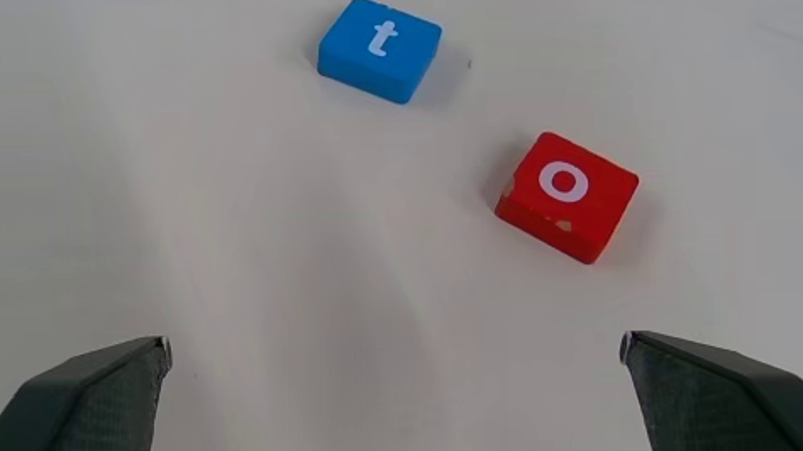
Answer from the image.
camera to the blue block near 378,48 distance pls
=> About 204 millimeters
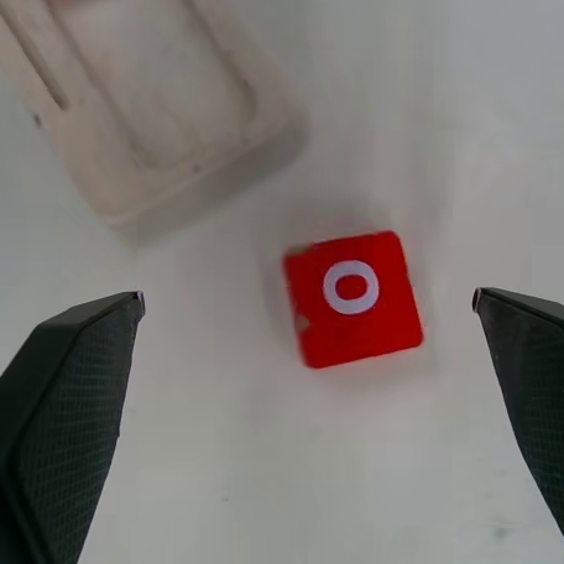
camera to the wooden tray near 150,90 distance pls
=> About 151 millimeters
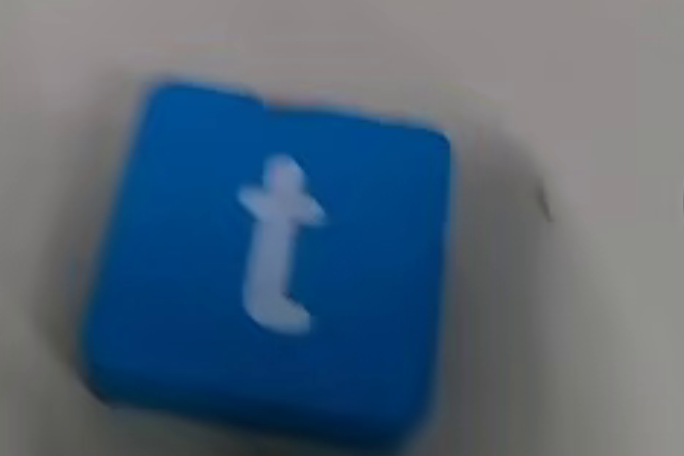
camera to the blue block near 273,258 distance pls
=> About 105 millimeters
